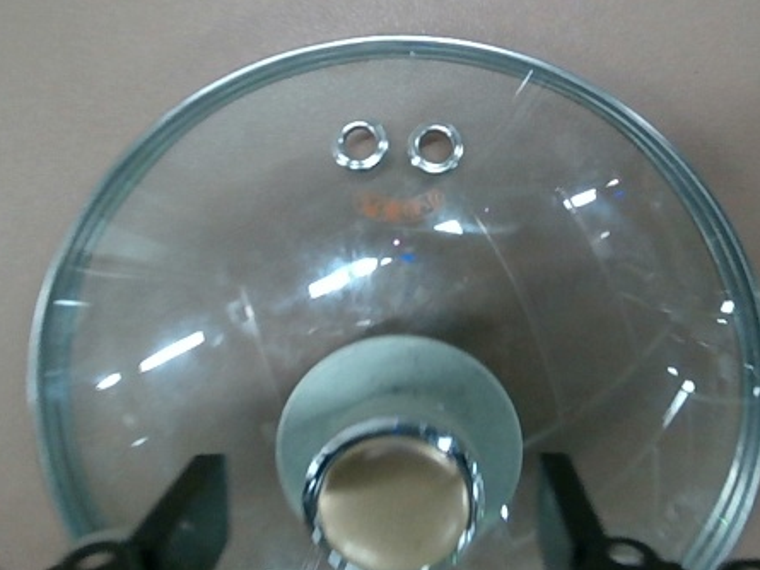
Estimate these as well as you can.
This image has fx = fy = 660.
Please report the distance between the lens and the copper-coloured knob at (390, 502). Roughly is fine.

6 inches.

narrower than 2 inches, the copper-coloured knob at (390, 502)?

No.

